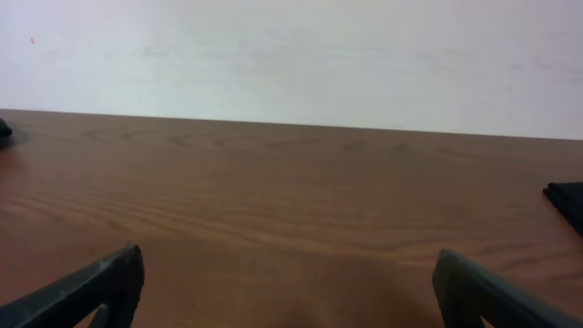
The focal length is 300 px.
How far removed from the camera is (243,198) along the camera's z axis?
40.9 cm

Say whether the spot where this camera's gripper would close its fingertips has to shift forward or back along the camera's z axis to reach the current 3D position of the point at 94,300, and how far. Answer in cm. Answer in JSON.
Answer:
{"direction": "back", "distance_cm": 2.2}

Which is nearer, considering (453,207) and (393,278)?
(393,278)

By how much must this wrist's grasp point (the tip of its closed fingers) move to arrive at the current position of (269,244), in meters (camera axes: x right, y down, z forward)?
(-0.022, 0.057, 0.238)

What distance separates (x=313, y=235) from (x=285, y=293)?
0.274 ft

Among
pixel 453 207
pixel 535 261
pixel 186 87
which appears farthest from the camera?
pixel 186 87

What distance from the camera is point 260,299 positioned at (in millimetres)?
274

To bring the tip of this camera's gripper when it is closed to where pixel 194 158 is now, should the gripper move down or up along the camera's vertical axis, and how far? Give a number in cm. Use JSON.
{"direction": "up", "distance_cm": 4.1}

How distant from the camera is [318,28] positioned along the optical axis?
1.743ft

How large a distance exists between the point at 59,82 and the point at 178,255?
24.60 inches

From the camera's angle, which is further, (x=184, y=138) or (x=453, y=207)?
(x=184, y=138)

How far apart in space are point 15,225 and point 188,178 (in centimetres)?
21.5

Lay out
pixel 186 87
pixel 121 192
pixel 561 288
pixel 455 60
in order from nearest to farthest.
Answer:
pixel 561 288
pixel 121 192
pixel 455 60
pixel 186 87

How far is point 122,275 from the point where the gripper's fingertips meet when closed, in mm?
49

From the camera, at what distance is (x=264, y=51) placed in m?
0.57

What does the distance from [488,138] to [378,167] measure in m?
0.26

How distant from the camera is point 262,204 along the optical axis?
0.40m

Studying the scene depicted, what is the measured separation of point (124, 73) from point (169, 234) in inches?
18.20

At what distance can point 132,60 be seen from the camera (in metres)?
0.63

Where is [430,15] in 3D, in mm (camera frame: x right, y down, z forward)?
(237, -247, 491)

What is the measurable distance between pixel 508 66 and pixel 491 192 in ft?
0.82

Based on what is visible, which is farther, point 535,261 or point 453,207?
point 453,207

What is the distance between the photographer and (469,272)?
78 millimetres

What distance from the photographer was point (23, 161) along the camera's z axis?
0.51 metres

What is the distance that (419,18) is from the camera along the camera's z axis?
49.6 centimetres

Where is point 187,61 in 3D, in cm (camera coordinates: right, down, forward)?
(-20.9, -20.8, 60.5)

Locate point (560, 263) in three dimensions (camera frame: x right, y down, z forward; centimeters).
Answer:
(28.0, 10.4, 30.2)
